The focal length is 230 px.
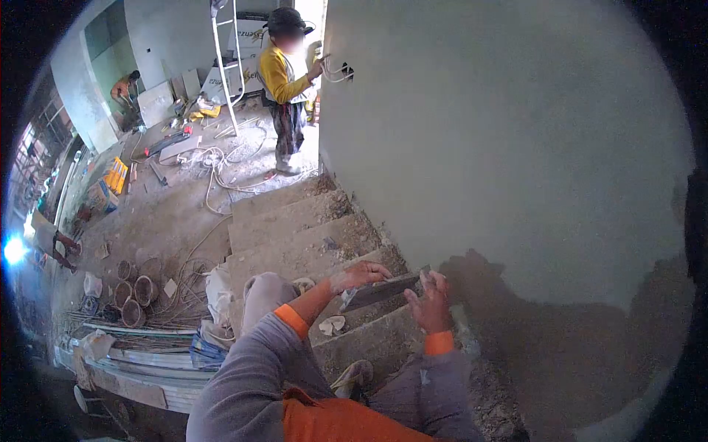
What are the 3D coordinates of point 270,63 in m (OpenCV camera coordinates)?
(-0.463, -0.874, 0.921)

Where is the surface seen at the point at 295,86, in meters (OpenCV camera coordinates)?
(-0.345, -0.781, 1.052)

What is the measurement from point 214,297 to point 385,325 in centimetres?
107.8

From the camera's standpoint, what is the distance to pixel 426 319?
446mm

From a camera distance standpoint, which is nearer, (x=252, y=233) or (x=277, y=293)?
(x=277, y=293)

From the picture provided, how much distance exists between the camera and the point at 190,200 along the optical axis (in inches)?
66.12

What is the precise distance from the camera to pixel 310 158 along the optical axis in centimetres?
215.2

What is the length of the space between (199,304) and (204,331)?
0.335 meters

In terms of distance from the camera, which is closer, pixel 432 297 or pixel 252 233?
pixel 432 297

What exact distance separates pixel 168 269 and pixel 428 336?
2.036m

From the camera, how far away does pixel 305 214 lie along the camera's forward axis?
1442mm

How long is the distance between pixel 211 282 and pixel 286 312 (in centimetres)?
126.3

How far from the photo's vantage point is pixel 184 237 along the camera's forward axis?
1.528 m

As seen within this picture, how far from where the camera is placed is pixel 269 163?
6.693 feet

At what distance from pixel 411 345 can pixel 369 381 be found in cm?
21.4

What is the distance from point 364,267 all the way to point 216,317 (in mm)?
1269

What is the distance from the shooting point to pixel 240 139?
83.59 inches

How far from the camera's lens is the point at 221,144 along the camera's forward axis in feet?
6.720

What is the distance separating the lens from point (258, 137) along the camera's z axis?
2150 mm

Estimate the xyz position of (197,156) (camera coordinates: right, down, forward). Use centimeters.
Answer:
(-170.1, -74.0, 188.7)
